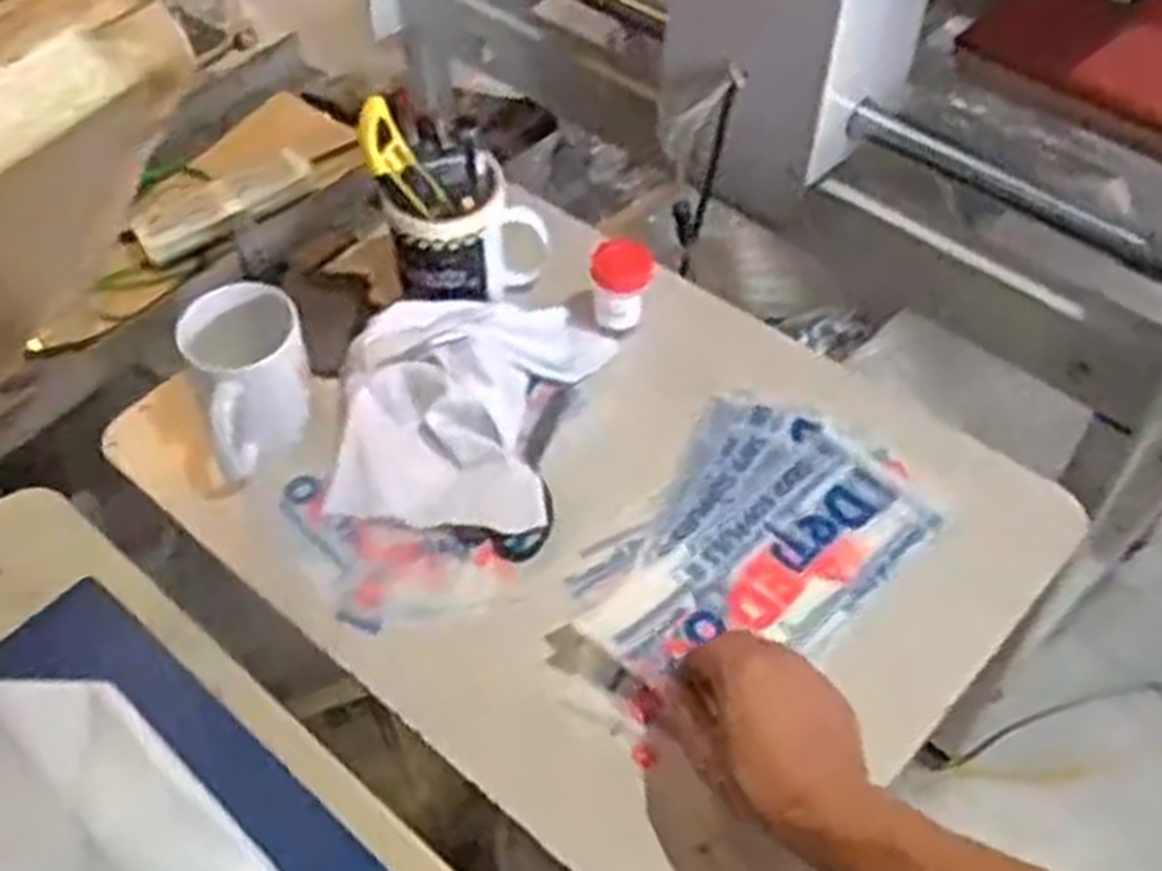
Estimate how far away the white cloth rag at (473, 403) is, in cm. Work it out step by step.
Opposite edges: (348, 352), (618, 352)
Real span: about 18.6 cm
Span in the image = 618 - 348 = 270 px
Focal length: about 1220 px
Depth = focal length * real span / span in the image = 1220 * 18.6 / 270 = 84.0 cm
